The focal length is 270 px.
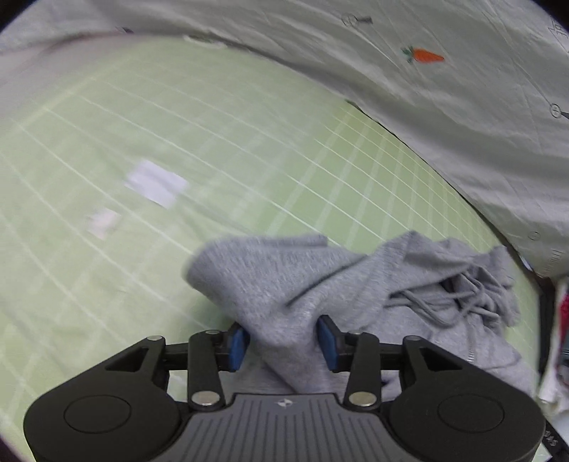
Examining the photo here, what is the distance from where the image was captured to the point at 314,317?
138 millimetres

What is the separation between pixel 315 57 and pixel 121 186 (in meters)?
0.396

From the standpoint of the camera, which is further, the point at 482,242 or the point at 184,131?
the point at 482,242

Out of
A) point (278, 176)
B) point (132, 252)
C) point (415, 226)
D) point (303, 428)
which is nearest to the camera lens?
point (303, 428)

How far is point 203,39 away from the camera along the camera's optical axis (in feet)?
1.255

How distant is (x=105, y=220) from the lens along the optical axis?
0.656 ft

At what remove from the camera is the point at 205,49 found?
0.370 m

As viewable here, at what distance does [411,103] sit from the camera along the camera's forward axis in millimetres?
372

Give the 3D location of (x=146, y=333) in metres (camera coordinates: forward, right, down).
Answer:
(0.177, -0.104, 0.060)

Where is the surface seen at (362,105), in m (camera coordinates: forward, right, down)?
(0.419, 0.148, -0.279)

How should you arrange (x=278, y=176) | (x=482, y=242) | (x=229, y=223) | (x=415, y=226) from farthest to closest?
(x=482, y=242) > (x=415, y=226) > (x=278, y=176) > (x=229, y=223)

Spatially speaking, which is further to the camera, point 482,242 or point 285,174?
point 482,242

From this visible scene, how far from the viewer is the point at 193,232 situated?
0.739 ft

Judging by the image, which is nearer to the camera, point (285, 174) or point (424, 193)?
point (285, 174)

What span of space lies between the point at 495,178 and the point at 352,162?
0.321 meters

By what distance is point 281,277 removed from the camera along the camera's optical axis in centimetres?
14.0

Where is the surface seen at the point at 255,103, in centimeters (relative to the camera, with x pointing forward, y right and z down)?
(33.4, -3.8, -21.9)

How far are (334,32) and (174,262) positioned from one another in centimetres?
44.5

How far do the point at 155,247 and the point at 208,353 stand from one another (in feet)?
0.506

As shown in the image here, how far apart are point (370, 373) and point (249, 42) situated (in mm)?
552

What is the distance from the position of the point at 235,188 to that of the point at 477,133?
43.5cm

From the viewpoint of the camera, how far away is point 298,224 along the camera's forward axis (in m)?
0.267

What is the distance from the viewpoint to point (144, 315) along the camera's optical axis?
0.182 m
